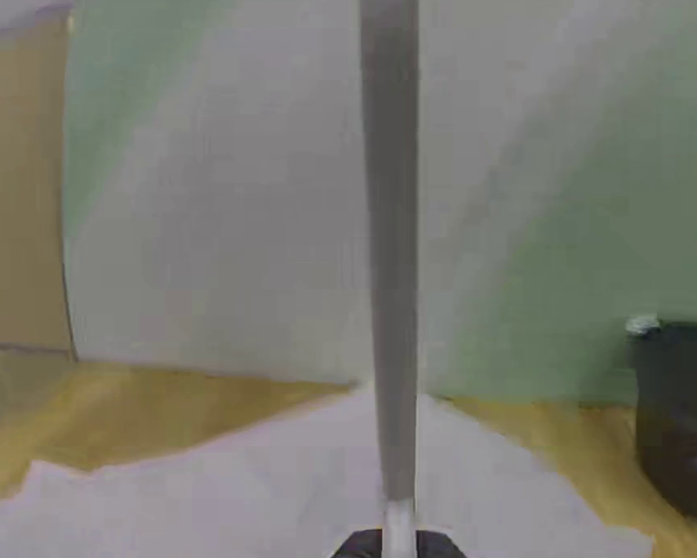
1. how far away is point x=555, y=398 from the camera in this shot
roughly 61.8cm
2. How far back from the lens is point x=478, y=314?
roughly 62.0cm
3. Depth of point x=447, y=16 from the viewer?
roughly 56.1cm
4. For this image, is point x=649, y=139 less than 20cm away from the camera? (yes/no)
no
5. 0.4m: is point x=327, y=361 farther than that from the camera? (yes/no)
yes
